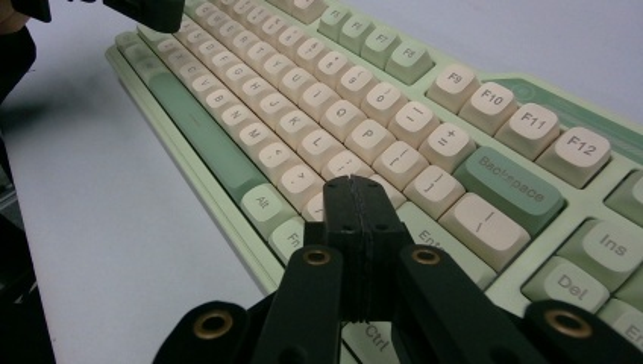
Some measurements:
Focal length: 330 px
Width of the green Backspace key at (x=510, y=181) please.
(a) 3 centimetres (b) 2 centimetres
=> (b) 2 centimetres
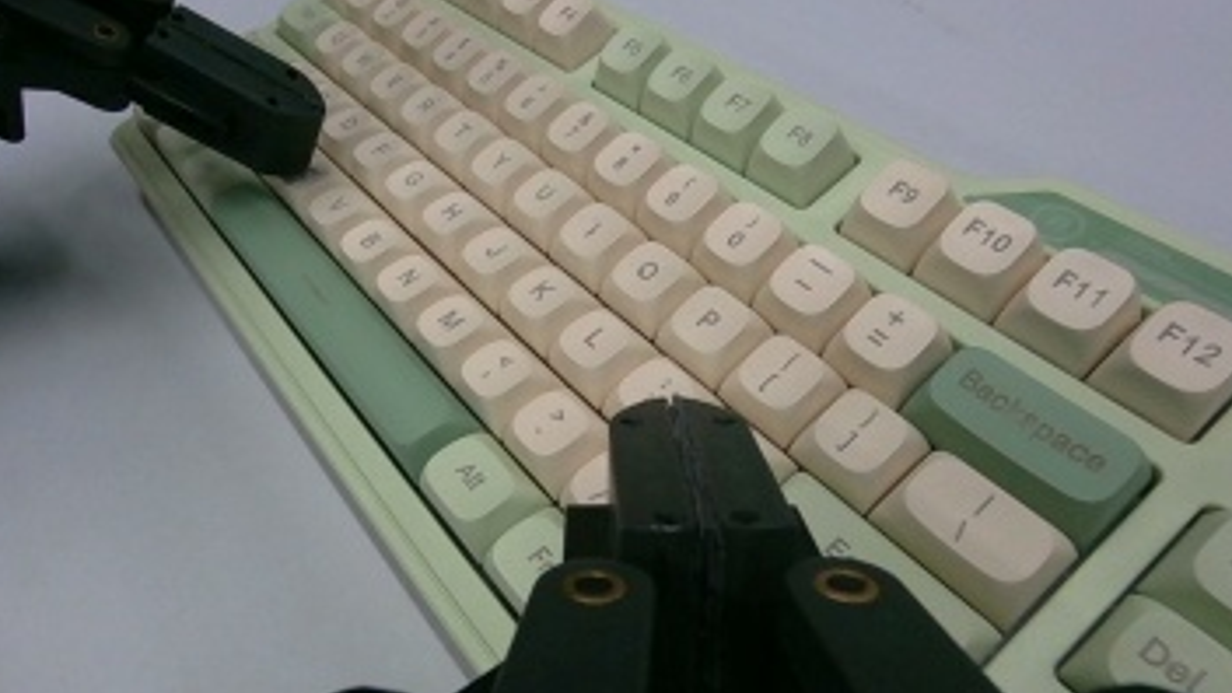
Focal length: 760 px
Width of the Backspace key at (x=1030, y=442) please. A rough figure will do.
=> 2 centimetres
